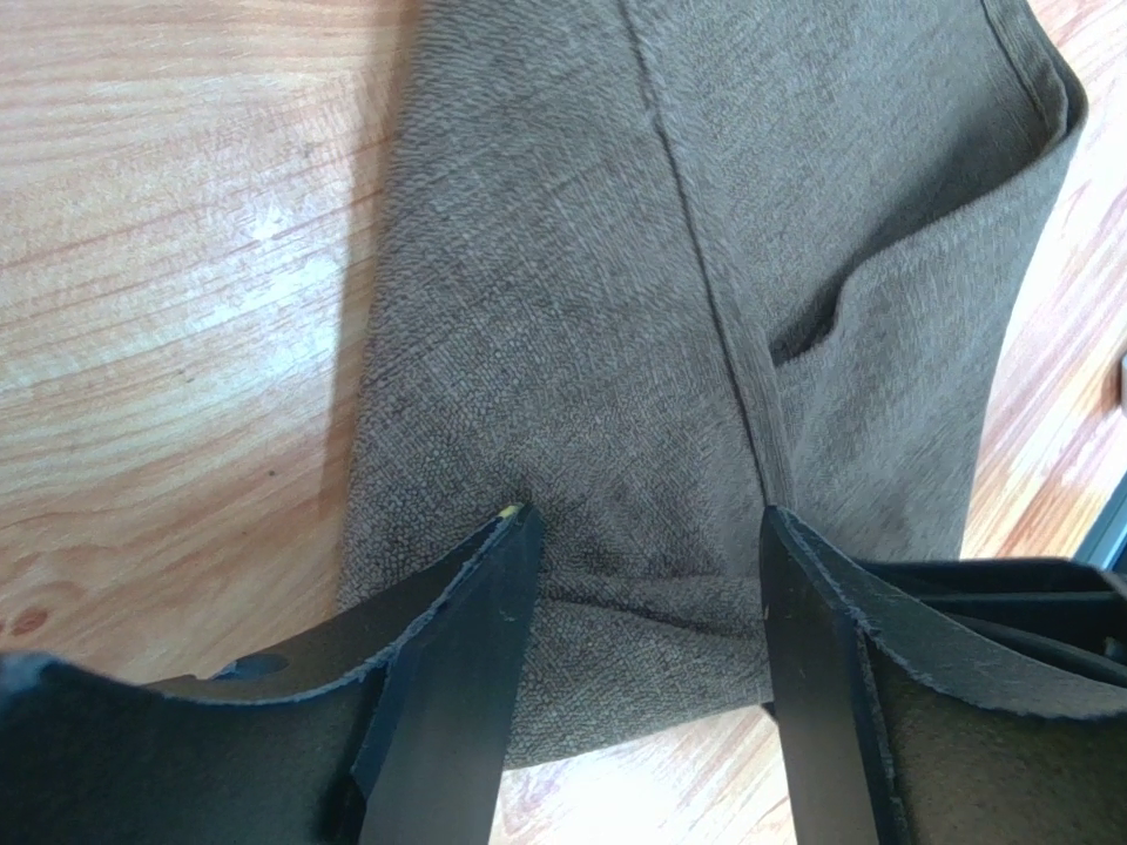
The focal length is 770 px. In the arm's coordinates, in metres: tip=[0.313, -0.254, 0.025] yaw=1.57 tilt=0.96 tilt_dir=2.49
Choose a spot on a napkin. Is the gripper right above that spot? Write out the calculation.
Napkin: at (626, 264)
Where the gripper would land: (580, 505)
Error right in the image ~ 0.010 m
Error up in the image ~ 0.051 m
Image right, in the arm's axes = (cos(yaw), sin(yaw)) = (cos(1.57), sin(1.57)) = (0.001, 1.000)
Image up, in the arm's axes = (-sin(yaw), cos(yaw)) = (-1.000, 0.001)
Move = error right * image right + error up * image up = 0.010 * (0.001, 1.000) + 0.051 * (-1.000, 0.001) = (-0.051, 0.010) m
New position = tip + move = (0.313, -0.254) + (-0.051, 0.010) = (0.262, -0.244) m
Distance to move = sqrt((-0.051)**2 + 0.010**2) = 0.052 m
Lined up (within 0.02 m)? 0.052 >= 0.02, so no
